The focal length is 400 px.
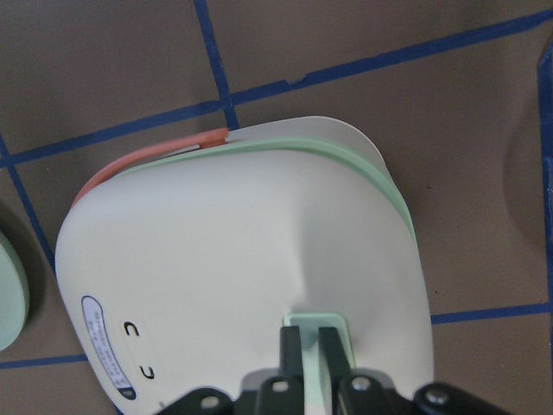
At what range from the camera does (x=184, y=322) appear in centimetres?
20.4

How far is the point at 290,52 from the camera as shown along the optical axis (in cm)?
32.1

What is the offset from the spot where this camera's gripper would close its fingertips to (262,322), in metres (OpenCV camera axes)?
(-0.020, -0.004, 0.030)

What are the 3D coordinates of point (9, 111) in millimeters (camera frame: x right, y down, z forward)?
(-261, -90, 381)

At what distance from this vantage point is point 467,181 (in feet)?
1.085

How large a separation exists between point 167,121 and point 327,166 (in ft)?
0.730

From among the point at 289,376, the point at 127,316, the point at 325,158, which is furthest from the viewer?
the point at 127,316

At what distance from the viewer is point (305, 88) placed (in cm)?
32.8

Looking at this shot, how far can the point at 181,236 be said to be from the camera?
18.9cm

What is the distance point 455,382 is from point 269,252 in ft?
1.055

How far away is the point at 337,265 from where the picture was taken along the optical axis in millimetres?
177

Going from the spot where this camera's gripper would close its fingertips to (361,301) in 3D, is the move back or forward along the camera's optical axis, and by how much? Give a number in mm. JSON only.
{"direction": "forward", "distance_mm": 23}

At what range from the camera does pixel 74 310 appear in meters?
0.229

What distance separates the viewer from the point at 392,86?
0.316 meters

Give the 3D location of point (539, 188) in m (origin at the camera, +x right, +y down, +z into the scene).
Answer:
(0.209, -0.014, 0.322)

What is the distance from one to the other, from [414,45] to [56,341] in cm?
49.8

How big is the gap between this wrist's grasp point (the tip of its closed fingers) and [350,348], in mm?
26

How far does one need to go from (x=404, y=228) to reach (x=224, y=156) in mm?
94

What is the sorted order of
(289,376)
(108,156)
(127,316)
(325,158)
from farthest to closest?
1. (108,156)
2. (127,316)
3. (325,158)
4. (289,376)

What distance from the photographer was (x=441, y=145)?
1.065 feet

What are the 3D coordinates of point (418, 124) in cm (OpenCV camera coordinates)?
(11.0, -6.5, 32.2)

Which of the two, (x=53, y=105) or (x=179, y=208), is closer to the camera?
(x=179, y=208)

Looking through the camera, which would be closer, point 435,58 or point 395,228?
point 395,228

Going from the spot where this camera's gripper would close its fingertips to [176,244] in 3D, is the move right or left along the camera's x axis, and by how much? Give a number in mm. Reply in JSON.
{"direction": "left", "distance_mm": 61}

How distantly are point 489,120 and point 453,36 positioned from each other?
0.231ft

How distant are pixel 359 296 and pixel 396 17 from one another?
8.77 inches

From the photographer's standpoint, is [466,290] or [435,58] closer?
[435,58]
